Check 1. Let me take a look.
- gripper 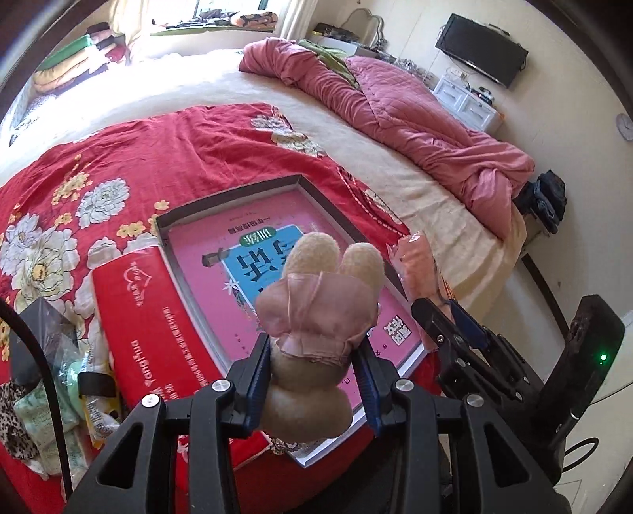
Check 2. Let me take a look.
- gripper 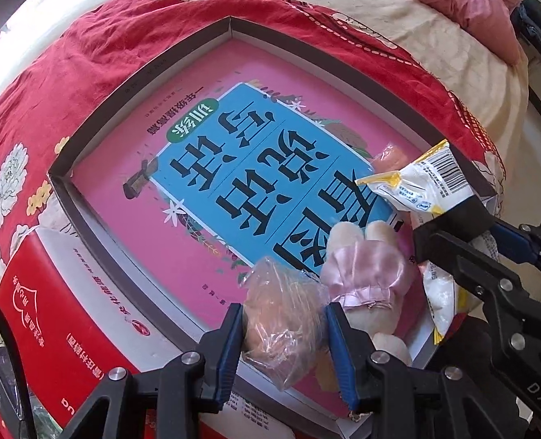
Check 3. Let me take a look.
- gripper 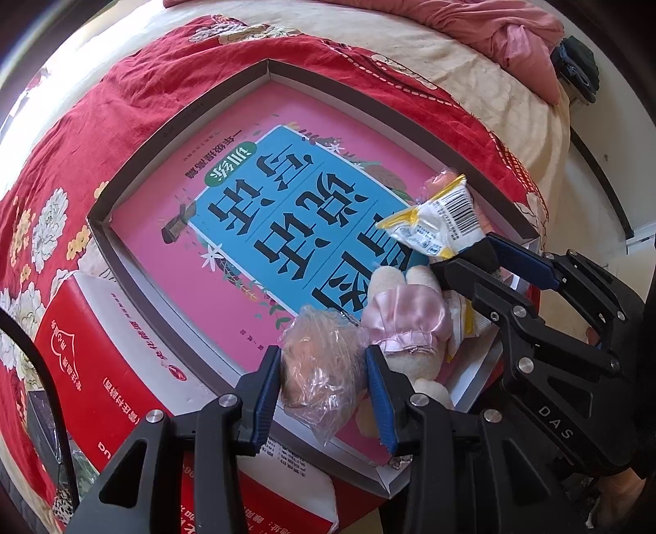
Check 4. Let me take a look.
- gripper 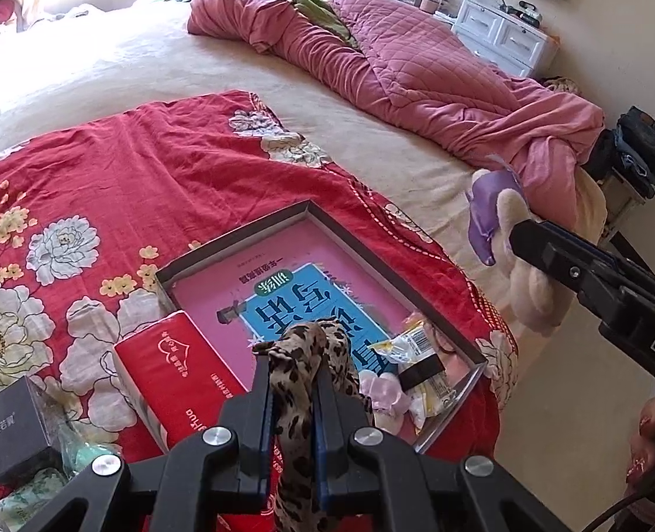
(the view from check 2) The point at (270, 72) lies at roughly 0.199 m from the camera.
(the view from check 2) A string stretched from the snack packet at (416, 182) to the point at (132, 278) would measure 0.180 m.
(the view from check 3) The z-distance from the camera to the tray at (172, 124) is 0.149 m.
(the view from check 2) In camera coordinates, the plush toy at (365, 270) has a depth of 0.123 m.
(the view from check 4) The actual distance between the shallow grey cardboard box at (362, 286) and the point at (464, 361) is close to 0.149 m.
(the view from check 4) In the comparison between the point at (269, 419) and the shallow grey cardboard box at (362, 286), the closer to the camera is the point at (269, 419).
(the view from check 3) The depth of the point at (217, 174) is 0.167 m.
